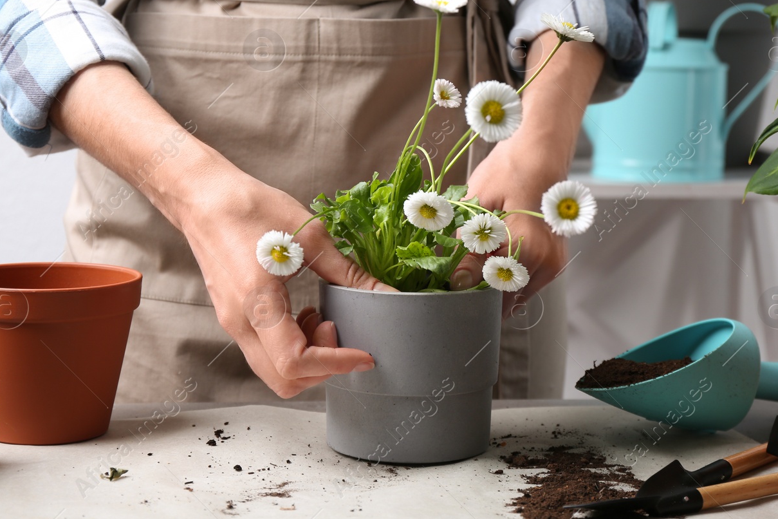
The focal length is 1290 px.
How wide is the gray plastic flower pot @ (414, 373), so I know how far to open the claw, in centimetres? 12.8 centimetres
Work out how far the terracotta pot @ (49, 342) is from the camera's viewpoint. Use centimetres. 93.2 centimetres
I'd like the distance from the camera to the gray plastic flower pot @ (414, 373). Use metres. 0.912 metres
